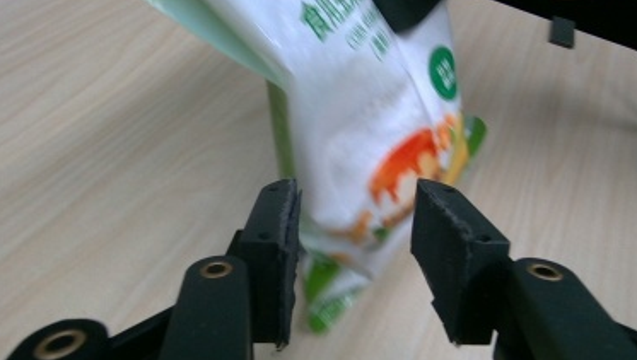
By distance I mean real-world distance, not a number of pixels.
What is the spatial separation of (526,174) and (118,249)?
23.6 centimetres

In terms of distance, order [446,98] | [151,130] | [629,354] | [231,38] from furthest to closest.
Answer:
[151,130], [446,98], [231,38], [629,354]

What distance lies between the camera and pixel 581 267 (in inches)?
7.67

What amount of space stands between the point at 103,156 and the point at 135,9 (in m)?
0.150

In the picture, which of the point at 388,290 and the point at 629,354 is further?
the point at 388,290

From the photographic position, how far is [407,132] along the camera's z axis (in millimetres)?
152

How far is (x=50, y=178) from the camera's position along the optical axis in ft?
0.661

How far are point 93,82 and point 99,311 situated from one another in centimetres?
15.6

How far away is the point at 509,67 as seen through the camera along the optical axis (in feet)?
0.965

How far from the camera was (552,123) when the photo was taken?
259 mm

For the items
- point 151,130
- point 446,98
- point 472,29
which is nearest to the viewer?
point 446,98

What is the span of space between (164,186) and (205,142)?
37mm

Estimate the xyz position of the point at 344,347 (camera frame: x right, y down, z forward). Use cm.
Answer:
(1.1, 7.4, 16.3)

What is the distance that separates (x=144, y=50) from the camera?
0.269 m

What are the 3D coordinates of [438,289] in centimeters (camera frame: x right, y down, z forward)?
(2.8, 2.6, 8.7)

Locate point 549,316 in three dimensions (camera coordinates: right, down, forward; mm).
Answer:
(36, 22, 57)

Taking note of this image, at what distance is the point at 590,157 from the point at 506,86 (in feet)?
0.254

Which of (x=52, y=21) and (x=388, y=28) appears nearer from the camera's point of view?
(x=388, y=28)

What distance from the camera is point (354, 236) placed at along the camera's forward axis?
14.9 centimetres

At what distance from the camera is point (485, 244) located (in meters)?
0.071

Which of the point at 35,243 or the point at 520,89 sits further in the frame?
the point at 520,89

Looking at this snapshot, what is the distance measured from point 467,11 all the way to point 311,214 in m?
0.292

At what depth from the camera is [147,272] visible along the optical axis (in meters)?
0.176
